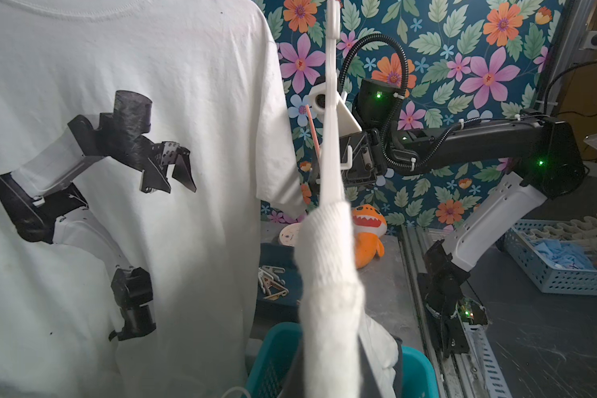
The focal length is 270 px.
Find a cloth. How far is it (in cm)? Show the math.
Position in the image: (567, 255)
Endpoints: (536, 251), (587, 257)
Apparent size = sqrt((587 - 536)^2 + (257 - 251)^2) = 51 px
Physical size: about 13.2 cm
Depth = focal length * physical size / apparent size = 270 * 13.2 / 51 = 69.9 cm
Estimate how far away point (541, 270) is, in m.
0.704
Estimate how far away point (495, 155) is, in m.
0.448
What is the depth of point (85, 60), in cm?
27.2
